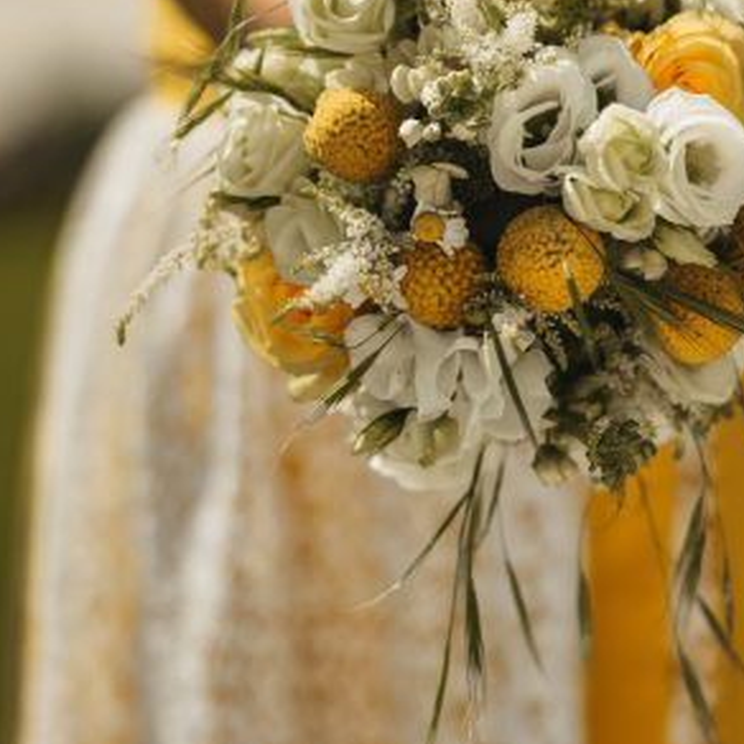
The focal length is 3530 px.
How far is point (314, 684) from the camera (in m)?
1.458
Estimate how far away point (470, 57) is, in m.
1.212
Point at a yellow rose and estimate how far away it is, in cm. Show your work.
Pixel: (289, 329)
Opposite edges: (243, 266), (332, 383)
Apparent span = sqrt((332 - 243)^2 + (383 - 266)^2) = 147 px
Actual span ≈ 5.3 cm
Distance = focal length * actual span / apparent span = 3530 * 5.3 / 147 = 127.3 cm
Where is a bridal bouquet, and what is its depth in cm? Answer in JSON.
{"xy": [526, 192], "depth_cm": 120.8}
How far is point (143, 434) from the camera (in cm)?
146.2
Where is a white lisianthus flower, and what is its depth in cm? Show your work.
Pixel: (444, 398)
Opposite edges: (347, 352), (541, 429)
Apparent span = sqrt((541 - 347)^2 + (429 - 352)^2) = 209 px
Actual span ≈ 7.2 cm
Distance = focal length * actual span / apparent span = 3530 * 7.2 / 209 = 121.6 cm
